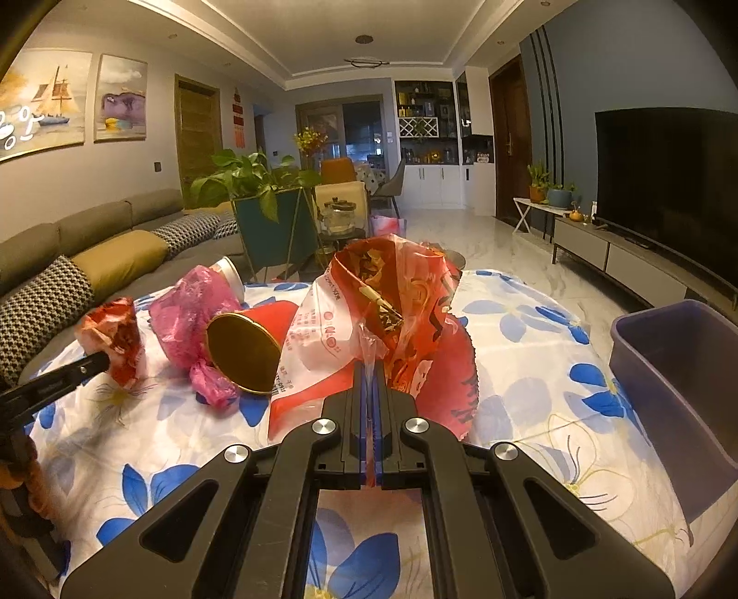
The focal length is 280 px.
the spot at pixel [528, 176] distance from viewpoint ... 9.4 ft
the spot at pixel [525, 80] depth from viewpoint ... 7.1 ft
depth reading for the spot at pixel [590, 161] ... 5.3 ft
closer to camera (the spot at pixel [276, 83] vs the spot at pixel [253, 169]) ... the spot at pixel [253, 169]
